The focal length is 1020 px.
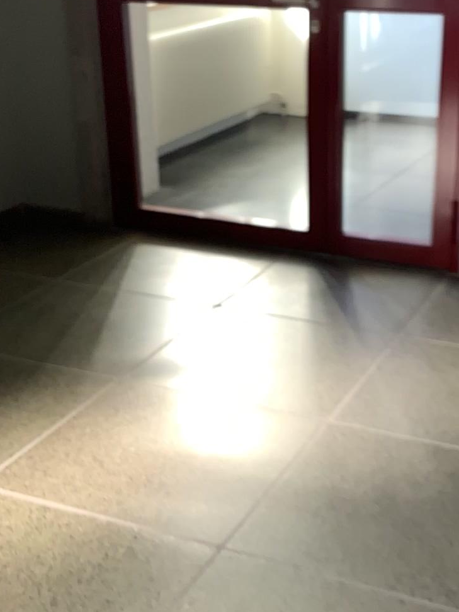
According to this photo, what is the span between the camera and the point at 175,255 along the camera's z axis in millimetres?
4384

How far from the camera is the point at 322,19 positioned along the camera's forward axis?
401cm

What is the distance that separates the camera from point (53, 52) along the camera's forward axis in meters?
4.62

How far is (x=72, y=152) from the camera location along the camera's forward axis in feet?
15.7

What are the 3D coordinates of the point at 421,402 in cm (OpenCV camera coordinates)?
(59, 29, 307)

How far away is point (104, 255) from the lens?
441 cm

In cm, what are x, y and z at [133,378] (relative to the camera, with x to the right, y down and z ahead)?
(-30, 23, 327)

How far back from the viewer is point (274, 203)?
186 inches

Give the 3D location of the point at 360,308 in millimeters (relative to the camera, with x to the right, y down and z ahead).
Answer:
(488, 7, 3776)

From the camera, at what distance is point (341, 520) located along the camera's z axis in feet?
8.25

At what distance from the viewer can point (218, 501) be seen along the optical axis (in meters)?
2.61

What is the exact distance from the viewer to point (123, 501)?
2.63 m
